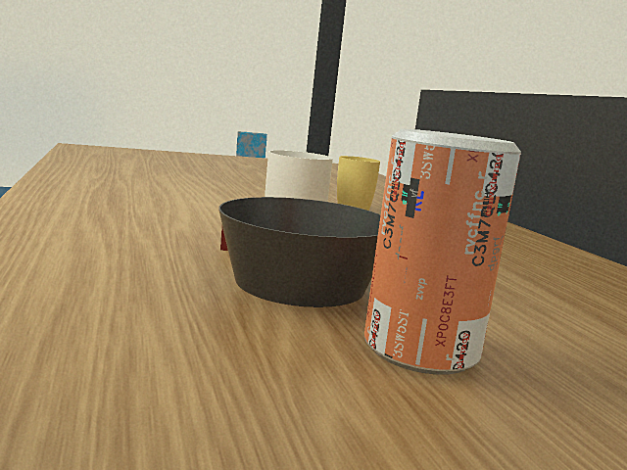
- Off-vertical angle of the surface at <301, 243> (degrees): 15
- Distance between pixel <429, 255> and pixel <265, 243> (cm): 11
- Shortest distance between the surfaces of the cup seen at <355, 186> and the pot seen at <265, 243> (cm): 24
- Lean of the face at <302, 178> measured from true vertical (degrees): 0
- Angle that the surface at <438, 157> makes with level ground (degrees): 90
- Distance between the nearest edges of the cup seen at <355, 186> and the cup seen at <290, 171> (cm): 3
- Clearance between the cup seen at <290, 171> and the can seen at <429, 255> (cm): 30
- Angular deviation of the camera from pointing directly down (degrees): 77
